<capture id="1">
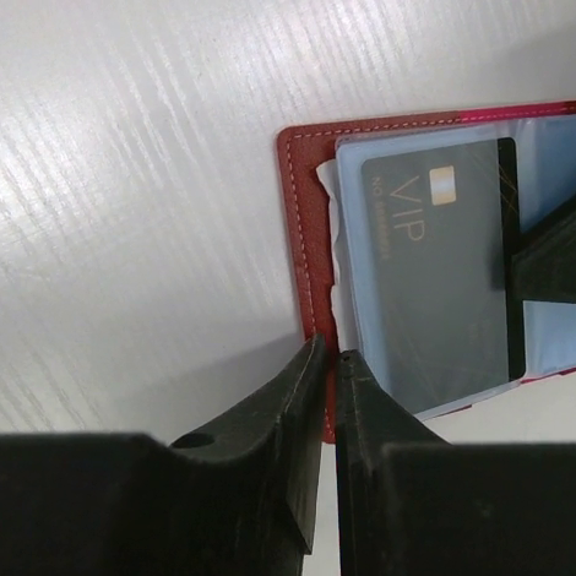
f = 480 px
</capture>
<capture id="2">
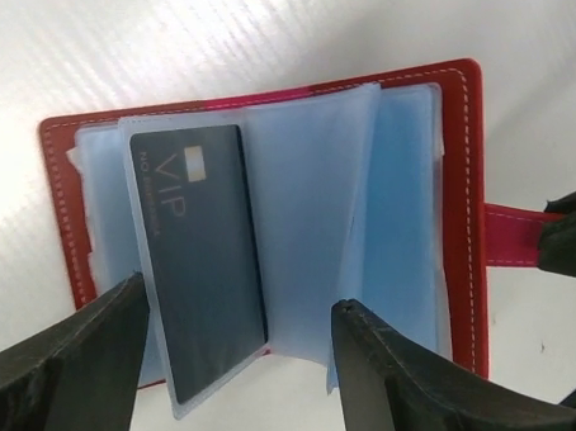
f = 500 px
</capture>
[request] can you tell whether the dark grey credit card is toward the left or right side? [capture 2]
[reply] Left.
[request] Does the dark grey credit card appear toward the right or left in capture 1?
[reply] Right.
